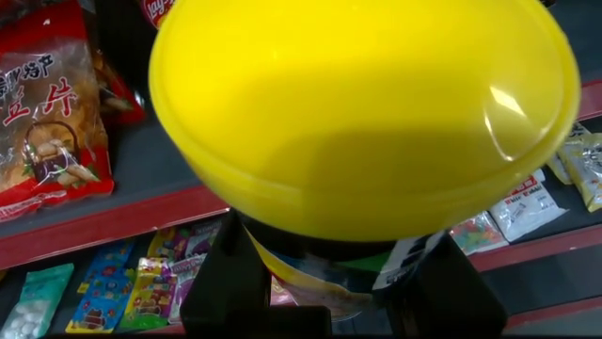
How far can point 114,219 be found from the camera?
353 millimetres

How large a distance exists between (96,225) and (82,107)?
0.502 ft

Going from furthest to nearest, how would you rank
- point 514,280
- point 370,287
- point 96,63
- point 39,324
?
1. point 514,280
2. point 39,324
3. point 96,63
4. point 370,287

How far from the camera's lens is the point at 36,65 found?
0.384 meters

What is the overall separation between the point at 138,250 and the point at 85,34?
0.563 metres

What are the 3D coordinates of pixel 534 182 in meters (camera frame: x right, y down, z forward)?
(0.495, 0.010, 0.651)

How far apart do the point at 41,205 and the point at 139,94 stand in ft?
0.666

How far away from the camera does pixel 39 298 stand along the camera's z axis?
2.423 feet

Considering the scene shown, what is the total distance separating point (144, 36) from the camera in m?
0.464

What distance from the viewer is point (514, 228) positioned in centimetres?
62.7

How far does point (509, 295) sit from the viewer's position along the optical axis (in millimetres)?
912

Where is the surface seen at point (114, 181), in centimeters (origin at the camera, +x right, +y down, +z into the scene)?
(-23.5, 0.5, 37.6)

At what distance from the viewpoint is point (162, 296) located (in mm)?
709

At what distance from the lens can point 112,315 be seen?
713 millimetres

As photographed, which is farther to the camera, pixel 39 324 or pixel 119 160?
pixel 39 324

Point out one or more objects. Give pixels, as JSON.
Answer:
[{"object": "yellow lid", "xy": [366, 104]}]

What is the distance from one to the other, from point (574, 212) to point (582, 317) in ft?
1.632

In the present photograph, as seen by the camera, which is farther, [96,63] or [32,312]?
[32,312]
